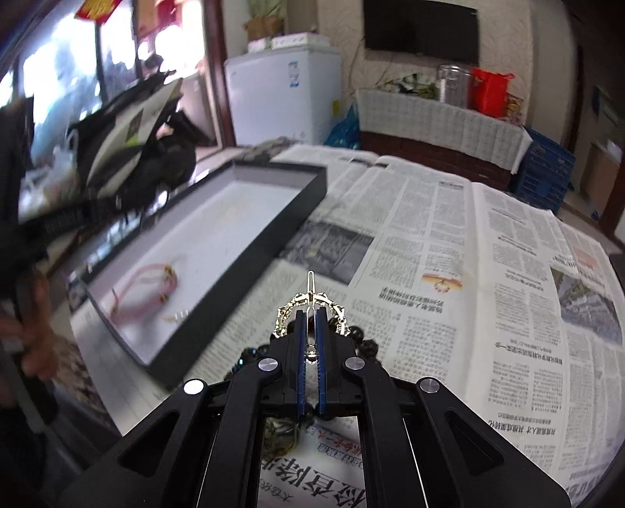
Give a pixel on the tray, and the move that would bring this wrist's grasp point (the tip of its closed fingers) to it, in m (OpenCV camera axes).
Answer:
[309,195], offset (-0.005, -0.109, 0.143)

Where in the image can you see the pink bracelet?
[149,289]

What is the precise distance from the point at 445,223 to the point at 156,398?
0.345m

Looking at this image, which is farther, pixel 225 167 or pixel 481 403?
pixel 225 167

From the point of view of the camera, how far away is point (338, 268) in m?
0.224

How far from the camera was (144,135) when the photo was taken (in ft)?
2.780

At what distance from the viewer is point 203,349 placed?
16.4 cm

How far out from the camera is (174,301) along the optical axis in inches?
7.88

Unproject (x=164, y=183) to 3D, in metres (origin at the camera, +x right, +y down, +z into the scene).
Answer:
(-0.873, -0.445, 1.173)

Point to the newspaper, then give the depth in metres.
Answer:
[449,250], 0.228 metres

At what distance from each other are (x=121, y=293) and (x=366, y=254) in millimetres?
275

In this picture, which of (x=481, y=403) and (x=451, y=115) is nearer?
(x=481, y=403)

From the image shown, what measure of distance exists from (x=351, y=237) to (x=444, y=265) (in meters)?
0.102

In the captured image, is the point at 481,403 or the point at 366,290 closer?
the point at 481,403

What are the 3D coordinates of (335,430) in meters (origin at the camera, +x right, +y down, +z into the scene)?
(0.014, 0.107, 0.122)

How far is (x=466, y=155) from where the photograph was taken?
1221mm

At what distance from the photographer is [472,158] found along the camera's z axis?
120.8 centimetres

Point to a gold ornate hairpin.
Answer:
(311,299)

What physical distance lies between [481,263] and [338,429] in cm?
21.4

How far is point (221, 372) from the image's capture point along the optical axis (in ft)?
0.508

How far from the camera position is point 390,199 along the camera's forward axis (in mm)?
308
